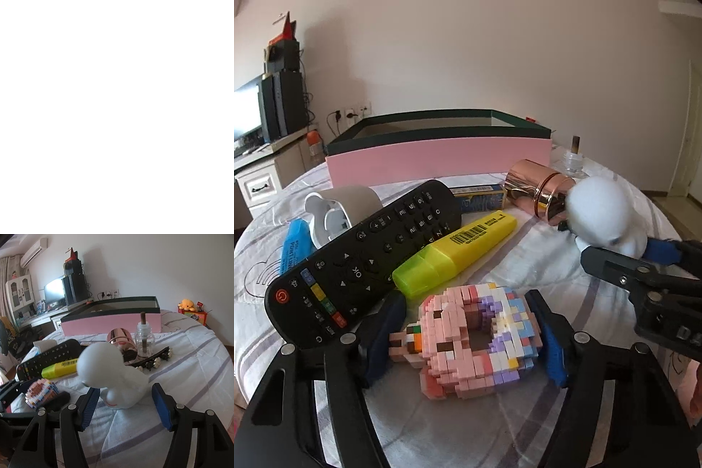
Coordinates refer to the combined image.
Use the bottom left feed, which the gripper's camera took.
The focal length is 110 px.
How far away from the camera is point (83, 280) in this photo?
117.8 centimetres

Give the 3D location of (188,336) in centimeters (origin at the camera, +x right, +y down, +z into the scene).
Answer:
(15.4, -3.3, 20.4)

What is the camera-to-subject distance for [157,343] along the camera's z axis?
201mm

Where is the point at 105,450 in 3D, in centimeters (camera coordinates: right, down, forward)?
(-1.2, 8.5, 6.7)

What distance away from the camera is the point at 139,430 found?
7.9 centimetres

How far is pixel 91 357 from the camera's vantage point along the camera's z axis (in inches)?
3.20

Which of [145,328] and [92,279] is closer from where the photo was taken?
[145,328]

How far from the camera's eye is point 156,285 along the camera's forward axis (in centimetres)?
107.0

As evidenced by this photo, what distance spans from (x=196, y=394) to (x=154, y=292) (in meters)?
1.318

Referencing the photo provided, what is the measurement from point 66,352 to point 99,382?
13.7 cm

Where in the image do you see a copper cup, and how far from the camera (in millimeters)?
[122, 340], 157 millimeters

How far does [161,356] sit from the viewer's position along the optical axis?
0.155m

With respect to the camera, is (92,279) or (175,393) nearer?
(175,393)

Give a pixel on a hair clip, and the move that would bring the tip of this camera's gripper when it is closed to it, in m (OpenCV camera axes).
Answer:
[154,360], offset (0.042, -0.031, 0.022)

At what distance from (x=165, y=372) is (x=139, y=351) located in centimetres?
5.1

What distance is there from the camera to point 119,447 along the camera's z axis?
68 mm

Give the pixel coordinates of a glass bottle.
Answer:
[144,343]

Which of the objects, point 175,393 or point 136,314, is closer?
point 175,393

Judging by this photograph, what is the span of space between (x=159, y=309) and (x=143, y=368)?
0.141 metres

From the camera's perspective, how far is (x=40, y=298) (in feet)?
5.387
